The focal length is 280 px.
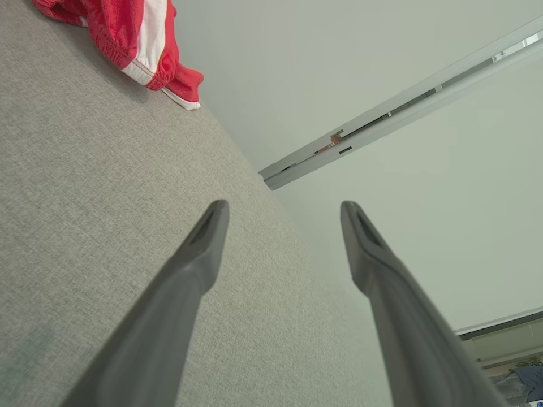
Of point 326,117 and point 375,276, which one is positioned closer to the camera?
point 375,276

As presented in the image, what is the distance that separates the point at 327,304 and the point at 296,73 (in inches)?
19.78

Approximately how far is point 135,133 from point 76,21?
116mm

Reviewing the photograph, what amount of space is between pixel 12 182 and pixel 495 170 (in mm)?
944

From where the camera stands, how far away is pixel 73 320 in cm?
15.6

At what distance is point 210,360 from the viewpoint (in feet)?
0.726

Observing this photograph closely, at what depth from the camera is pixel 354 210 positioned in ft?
0.317

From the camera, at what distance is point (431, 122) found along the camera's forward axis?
66.4cm

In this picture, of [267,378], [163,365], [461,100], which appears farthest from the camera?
[461,100]

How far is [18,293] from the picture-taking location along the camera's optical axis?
14.1 cm

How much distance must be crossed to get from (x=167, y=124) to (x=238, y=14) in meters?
0.421

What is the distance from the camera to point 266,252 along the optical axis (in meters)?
0.359

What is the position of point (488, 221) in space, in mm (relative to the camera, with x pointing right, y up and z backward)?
(656, -56, -805)

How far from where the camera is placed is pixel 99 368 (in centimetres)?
5.3

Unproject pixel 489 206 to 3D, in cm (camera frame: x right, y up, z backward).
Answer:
(63.7, -0.9, -77.7)

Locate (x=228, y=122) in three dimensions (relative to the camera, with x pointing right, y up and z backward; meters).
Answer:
(-0.110, 0.210, -0.710)

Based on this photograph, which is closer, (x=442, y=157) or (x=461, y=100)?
(x=461, y=100)

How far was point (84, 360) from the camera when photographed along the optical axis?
0.505 ft

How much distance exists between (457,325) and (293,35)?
1218 millimetres

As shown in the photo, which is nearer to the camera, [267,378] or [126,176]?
[126,176]

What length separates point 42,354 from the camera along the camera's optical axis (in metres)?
0.140

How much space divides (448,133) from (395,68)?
0.733 ft

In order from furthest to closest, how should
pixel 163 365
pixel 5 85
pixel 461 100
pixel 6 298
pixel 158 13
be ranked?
pixel 461 100 > pixel 158 13 > pixel 5 85 > pixel 6 298 > pixel 163 365
